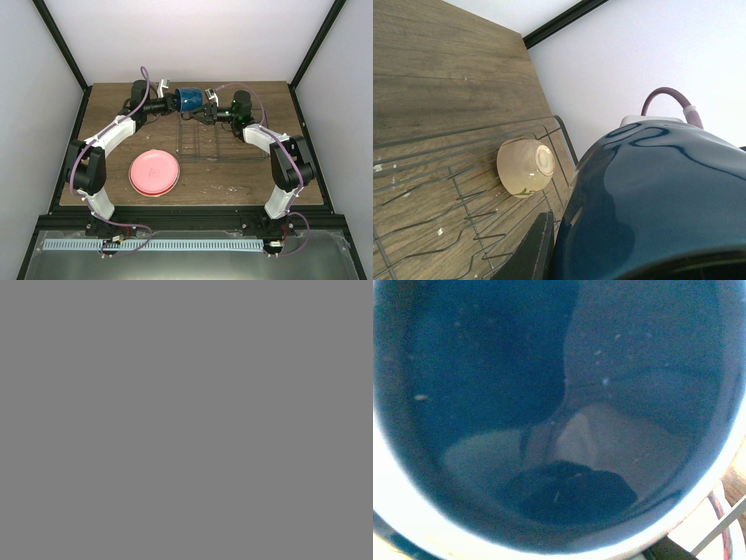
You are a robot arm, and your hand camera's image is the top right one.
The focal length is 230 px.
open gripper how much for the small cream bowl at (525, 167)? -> 10.5 cm
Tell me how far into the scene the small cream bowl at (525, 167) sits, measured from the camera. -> 38.8 cm
